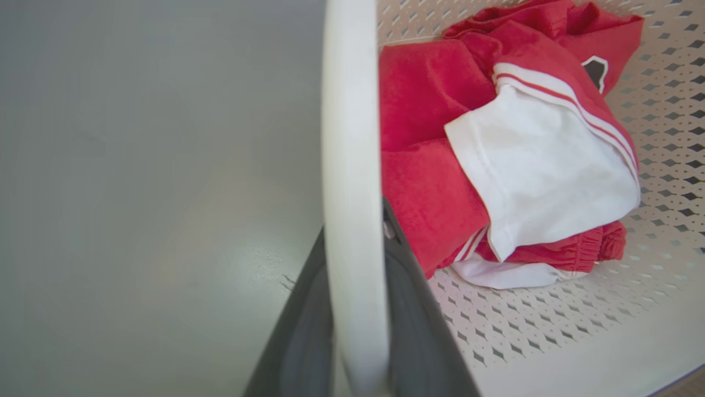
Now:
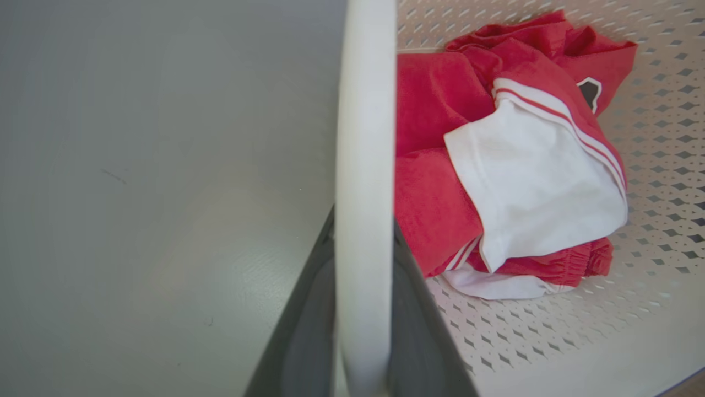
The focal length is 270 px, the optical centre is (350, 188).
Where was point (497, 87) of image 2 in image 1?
[497, 72]
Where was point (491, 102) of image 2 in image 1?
[491, 88]
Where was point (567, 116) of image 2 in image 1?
[572, 97]
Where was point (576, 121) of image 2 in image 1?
[582, 102]
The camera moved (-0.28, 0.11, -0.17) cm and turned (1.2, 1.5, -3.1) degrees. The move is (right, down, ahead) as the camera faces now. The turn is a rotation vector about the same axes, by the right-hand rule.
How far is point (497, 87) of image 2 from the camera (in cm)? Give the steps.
Same point in image 1: (497, 72)
Lens distortion: small
With the camera's turn undone = (497, 72) rotated by (-1.2, -1.5, 3.1) degrees = (493, 88)
Parallax in x = 493 - 497 = -4 px, too small to triangulate
Depth ≈ 16.2 cm
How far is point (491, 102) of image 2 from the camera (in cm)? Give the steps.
Same point in image 1: (491, 88)
Lens distortion: small
With the camera's turn undone = (491, 88) rotated by (-1.2, -1.5, 3.1) degrees = (486, 103)
Parallax in x = 486 - 491 = -5 px, too small to triangulate
Depth ≈ 16.6 cm
